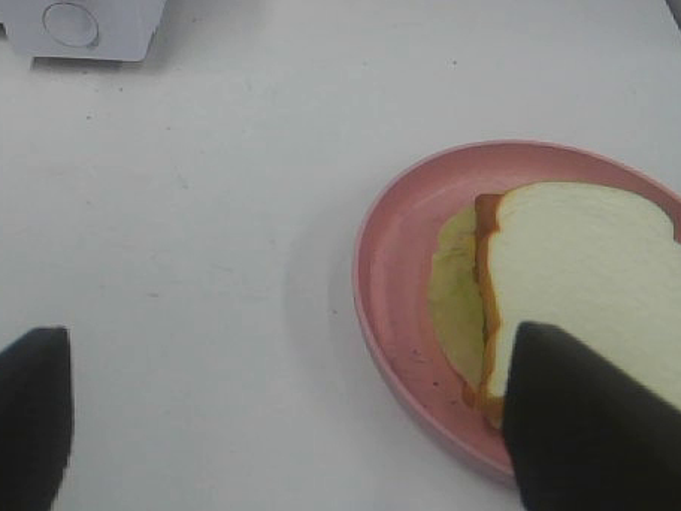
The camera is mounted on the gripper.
camera range to the round pink plate at 397,256 - 41.2 cm
fingers to the sandwich at 589,274 forward along the tool axis - 21.5 cm
the sandwich at 589,274 left/right of gripper - right
